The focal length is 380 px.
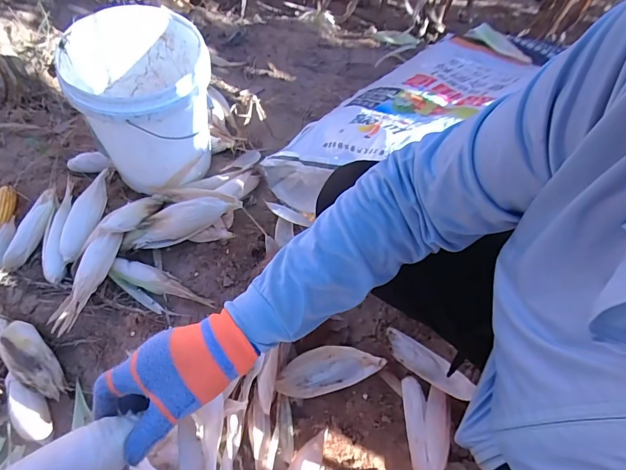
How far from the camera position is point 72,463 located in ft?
0.885

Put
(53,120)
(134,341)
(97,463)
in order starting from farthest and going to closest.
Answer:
(53,120)
(134,341)
(97,463)

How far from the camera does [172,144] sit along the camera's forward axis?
0.761 meters

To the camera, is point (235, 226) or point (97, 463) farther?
point (235, 226)

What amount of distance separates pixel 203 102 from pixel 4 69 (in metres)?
0.733

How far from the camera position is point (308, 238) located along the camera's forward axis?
0.351 m

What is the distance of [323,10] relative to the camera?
1.627 m

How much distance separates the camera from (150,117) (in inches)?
26.39

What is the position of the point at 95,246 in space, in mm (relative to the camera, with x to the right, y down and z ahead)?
(-461, 24, 765)

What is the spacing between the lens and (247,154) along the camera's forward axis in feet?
3.546

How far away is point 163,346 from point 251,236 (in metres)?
0.578

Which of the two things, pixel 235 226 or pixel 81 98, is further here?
pixel 235 226

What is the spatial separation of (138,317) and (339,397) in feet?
1.422

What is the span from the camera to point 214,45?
1.357m

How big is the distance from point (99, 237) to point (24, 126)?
567 millimetres

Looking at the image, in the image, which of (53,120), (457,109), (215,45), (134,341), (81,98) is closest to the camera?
(81,98)

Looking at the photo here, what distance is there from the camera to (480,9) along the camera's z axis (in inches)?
63.20

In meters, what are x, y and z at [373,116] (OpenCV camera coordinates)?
(0.134, -0.271, 0.858)

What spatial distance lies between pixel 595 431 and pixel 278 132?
102.0 centimetres

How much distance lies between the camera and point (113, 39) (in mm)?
770

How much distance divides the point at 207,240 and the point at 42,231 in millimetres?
389

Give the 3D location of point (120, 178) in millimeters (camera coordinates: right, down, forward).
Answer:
(-510, -150, 955)
